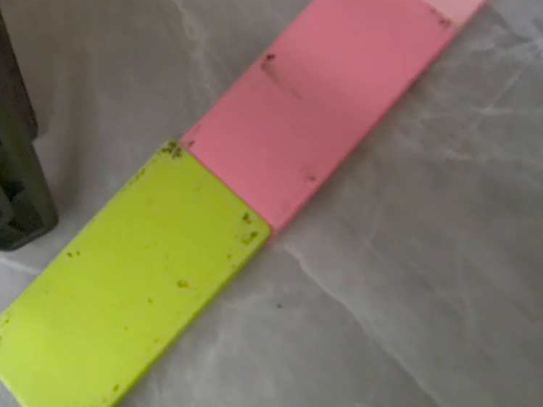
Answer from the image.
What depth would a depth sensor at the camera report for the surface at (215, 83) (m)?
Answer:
0.133
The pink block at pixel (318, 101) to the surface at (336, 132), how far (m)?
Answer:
0.008
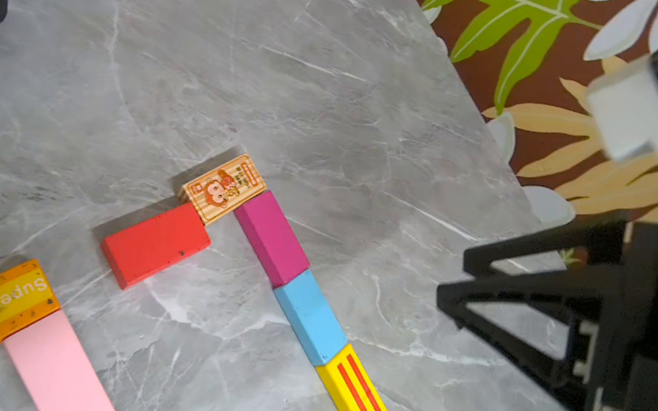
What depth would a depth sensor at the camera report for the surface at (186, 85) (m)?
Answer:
0.299
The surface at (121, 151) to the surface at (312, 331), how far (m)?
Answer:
0.172
